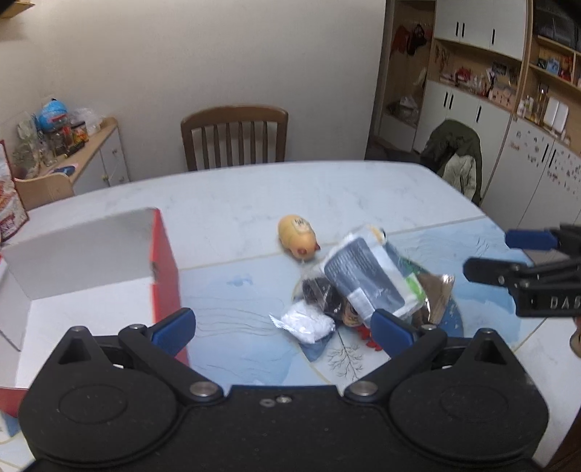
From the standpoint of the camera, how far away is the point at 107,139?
31.43 inches

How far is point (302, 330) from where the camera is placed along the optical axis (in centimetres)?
28.3

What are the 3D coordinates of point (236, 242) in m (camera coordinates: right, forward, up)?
(-0.076, 0.414, 0.008)

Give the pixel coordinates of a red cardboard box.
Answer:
(165, 265)

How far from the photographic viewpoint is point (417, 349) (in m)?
0.076

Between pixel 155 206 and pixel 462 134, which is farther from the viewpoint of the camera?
pixel 462 134

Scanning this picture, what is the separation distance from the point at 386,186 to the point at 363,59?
0.939 m

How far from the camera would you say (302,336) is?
0.282 metres

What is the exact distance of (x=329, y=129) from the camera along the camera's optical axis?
1.290m

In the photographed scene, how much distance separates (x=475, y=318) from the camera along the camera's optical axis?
31.6 centimetres

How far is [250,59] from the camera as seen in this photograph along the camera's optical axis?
945mm

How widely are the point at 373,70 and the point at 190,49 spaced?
0.888 metres

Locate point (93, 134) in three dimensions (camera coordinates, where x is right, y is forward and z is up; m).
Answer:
(-0.756, 0.803, 0.446)

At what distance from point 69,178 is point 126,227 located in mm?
424

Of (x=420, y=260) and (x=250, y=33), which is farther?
(x=250, y=33)

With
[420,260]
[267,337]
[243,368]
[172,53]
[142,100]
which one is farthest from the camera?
[142,100]

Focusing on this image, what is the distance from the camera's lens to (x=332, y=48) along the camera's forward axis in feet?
3.269

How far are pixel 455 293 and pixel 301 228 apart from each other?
0.258 metres
